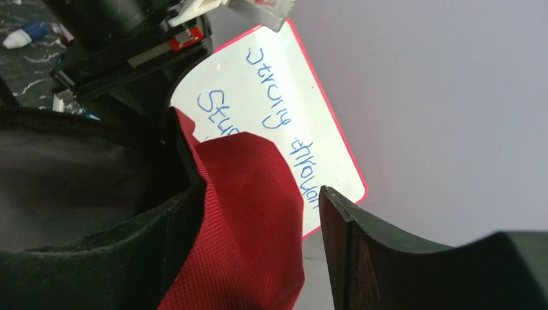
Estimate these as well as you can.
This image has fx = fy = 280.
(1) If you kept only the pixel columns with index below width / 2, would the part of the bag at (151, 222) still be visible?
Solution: yes
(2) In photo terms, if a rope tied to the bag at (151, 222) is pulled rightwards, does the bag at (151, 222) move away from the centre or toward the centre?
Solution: toward the centre
